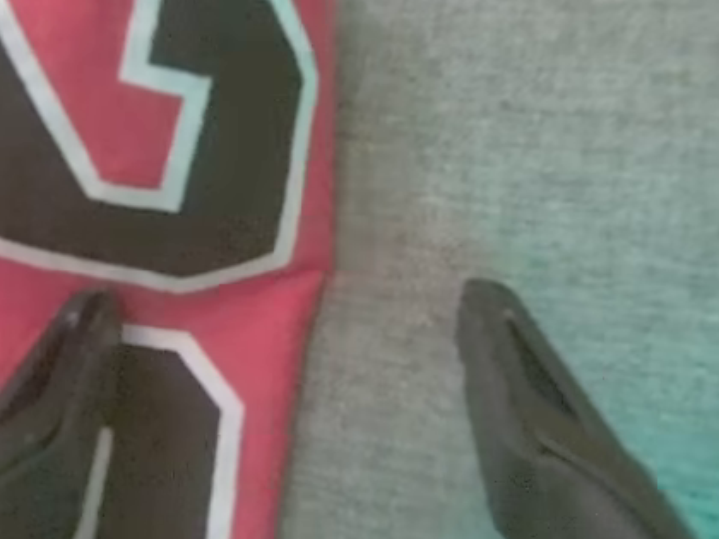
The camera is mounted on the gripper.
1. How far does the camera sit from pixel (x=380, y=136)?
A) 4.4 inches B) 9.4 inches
A
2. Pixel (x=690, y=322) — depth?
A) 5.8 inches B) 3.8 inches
B
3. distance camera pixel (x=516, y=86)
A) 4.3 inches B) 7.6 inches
A
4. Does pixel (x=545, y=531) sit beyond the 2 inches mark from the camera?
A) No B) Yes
B
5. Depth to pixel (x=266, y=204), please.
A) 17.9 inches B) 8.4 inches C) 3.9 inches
C
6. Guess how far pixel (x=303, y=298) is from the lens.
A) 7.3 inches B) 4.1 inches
B
